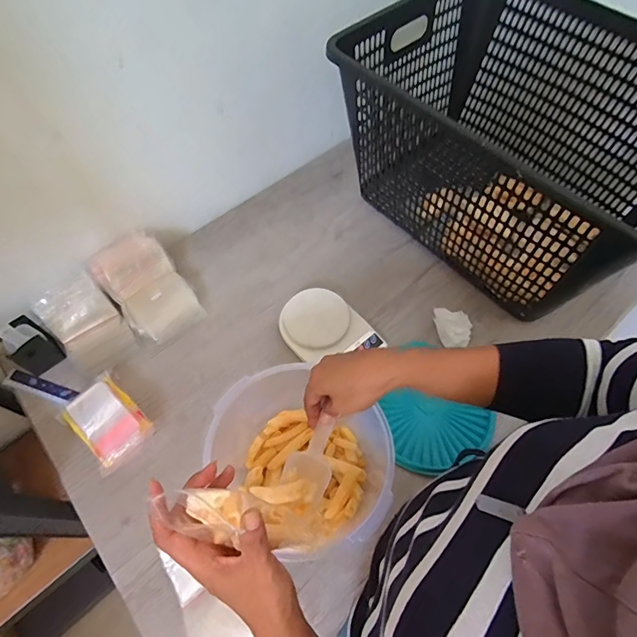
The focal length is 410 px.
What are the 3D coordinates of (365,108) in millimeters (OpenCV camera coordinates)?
(75, -334, 653)

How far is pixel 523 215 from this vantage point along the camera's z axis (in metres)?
0.547

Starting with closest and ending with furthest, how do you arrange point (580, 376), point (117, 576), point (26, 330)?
1. point (580, 376)
2. point (117, 576)
3. point (26, 330)

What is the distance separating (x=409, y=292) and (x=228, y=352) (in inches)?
13.71

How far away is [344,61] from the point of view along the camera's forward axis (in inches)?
23.75

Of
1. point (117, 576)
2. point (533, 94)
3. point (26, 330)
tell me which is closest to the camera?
point (117, 576)

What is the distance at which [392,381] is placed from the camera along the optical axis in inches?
15.50

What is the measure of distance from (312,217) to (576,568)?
2.415ft

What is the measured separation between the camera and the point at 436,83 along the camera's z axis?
895mm

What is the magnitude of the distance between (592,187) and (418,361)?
0.692m

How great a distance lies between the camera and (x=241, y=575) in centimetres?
30.9

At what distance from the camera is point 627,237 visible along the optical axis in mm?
444

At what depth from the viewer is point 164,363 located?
689 millimetres

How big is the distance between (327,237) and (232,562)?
62.3 cm

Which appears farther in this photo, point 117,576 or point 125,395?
point 125,395

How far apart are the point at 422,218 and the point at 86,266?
0.587 metres

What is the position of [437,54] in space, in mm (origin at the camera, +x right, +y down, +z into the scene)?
(245, -543, 843)

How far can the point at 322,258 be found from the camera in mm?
803

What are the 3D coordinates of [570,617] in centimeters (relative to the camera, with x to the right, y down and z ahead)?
(11.5, 13.6, 18.7)

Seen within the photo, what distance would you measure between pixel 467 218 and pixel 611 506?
50.0cm

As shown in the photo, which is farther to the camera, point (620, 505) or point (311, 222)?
point (311, 222)

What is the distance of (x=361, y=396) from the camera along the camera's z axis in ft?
1.329
